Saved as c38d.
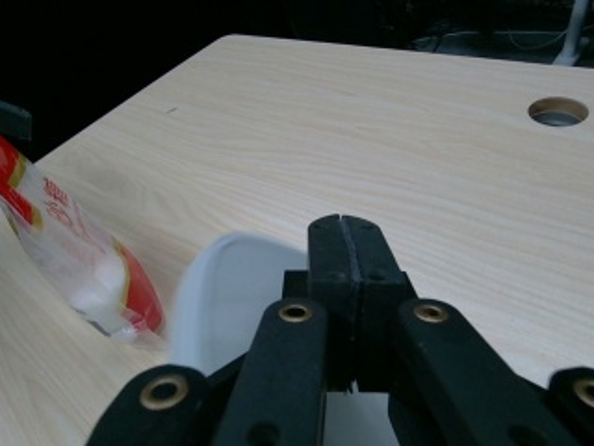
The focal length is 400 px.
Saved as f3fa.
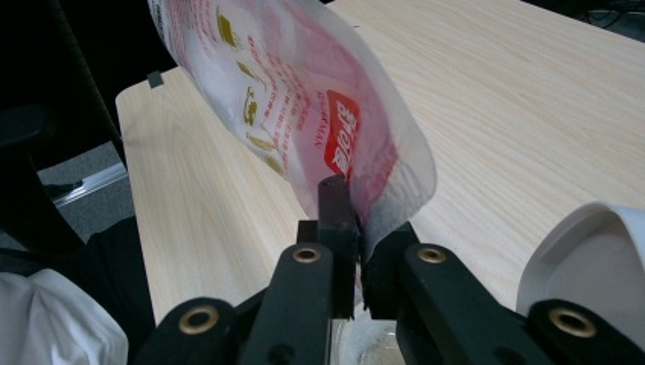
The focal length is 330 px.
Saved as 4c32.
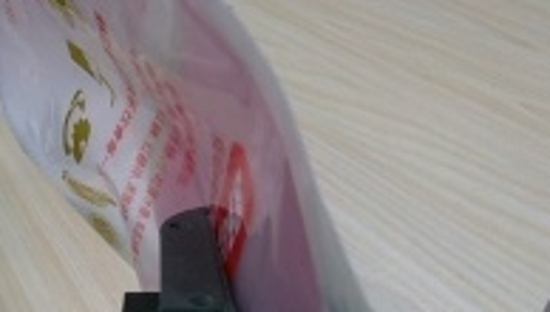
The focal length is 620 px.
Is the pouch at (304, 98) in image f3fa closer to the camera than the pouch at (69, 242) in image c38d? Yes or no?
Yes.
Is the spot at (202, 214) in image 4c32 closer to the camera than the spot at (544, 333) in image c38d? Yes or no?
Yes.
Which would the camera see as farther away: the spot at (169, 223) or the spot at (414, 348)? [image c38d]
The spot at (169, 223).
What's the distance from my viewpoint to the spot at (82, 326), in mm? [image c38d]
330 millimetres.
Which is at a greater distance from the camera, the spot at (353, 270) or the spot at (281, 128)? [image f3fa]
The spot at (281, 128).
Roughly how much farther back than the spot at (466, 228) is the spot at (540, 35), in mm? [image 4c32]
131 millimetres.
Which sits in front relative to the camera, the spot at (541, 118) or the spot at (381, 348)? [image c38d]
The spot at (381, 348).
